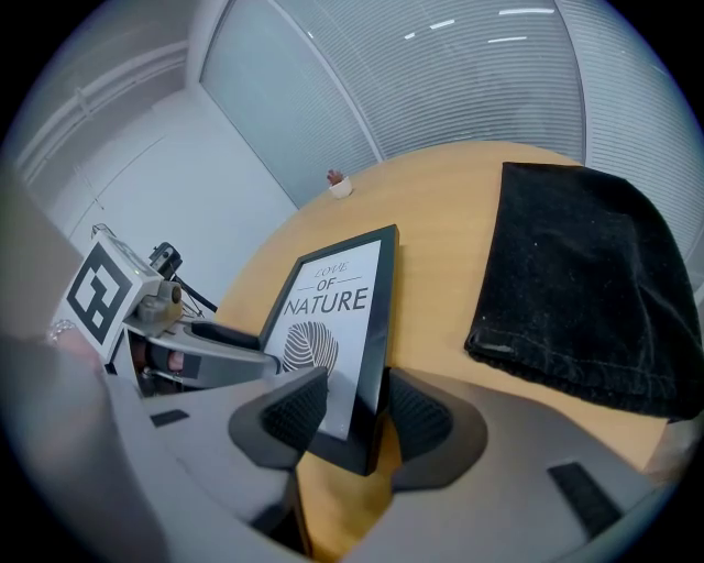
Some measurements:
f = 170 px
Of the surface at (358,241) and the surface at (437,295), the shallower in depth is the surface at (437,295).
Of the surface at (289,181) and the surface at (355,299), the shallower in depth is the surface at (355,299).
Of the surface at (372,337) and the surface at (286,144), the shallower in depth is the surface at (372,337).
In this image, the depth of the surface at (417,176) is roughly 0.328 m.
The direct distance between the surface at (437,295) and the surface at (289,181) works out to 1.733 m.
